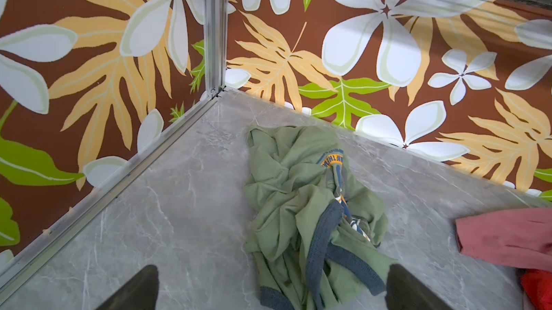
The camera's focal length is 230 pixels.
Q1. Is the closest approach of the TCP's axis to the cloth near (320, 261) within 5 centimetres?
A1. No.

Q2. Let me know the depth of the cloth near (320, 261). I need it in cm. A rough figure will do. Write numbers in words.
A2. Twenty-two centimetres.

